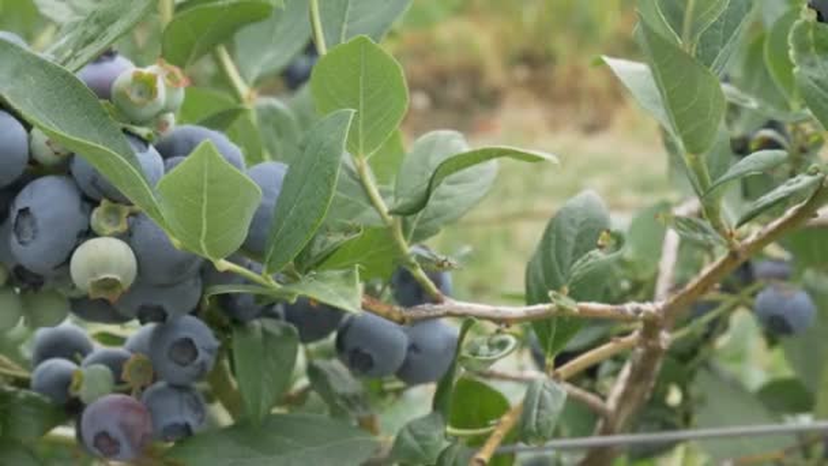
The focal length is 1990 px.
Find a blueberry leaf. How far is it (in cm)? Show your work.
Pixel: (308, 190)
Opposite edges: (273, 271), (342, 111)
Span in pixels = √((342 − 273)² + (271 − 111)²) = 174 px
Physical span ≈ 2.9 cm
Depth = focal length × physical span ÷ span in pixels = 1990 × 2.9 ÷ 174 = 33.2 cm
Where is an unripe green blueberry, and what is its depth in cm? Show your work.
Pixel: (104, 267)
Opposite edges: (70, 267), (136, 269)
Span in pixels = √((136 − 70)² + (269 − 267)²) = 66 px
Physical span ≈ 1.1 cm
Depth = focal length × physical span ÷ span in pixels = 1990 × 1.1 ÷ 66 = 33.2 cm
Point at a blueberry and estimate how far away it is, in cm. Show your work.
Pixel: (46, 224)
Opposite edges: (33, 271), (61, 176)
Span in pixels = √((61 − 33)² + (271 − 176)²) = 99 px
Physical span ≈ 1.6 cm
Depth = focal length × physical span ÷ span in pixels = 1990 × 1.6 ÷ 99 = 32.2 cm
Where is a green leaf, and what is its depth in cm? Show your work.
Pixel: (561, 263)
Opposite edges: (544, 352), (587, 191)
Span in pixels = √((587 − 544)² + (352 − 191)²) = 167 px
Physical span ≈ 3.3 cm
Depth = focal length × physical span ÷ span in pixels = 1990 × 3.3 ÷ 167 = 39.3 cm
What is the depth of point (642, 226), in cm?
50.3
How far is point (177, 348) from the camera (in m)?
0.371
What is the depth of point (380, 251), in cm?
36.8
